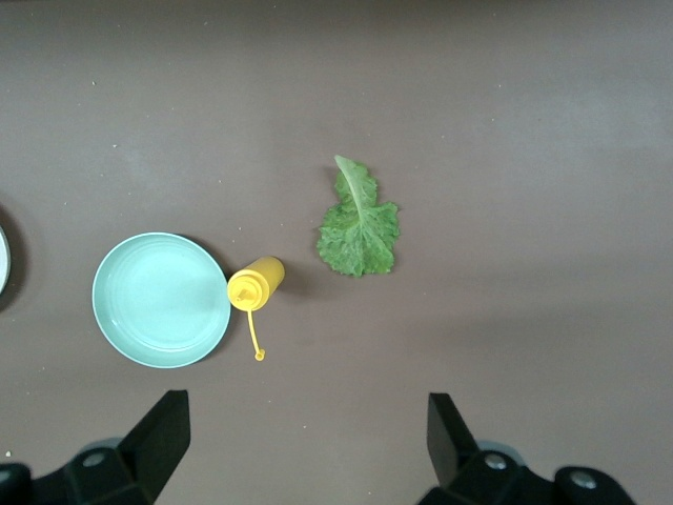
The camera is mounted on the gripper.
- Estimate how far the point at column 595, row 69 lies from the point at column 34, row 101 in the physical scene.
- 0.782 m
- Estimate how far the point at column 17, row 337 lies from the point at column 310, row 363 in the physical scene.
- 0.447 m
- Estimate how far the point at column 125, row 243 lies from the point at column 539, row 240 in the physical scene.
- 0.589 m
- Report the depth value at the point at column 125, row 243.
- 0.566 m
- Tell me the distance from the viewpoint to the point at column 595, row 69.
- 0.554 m
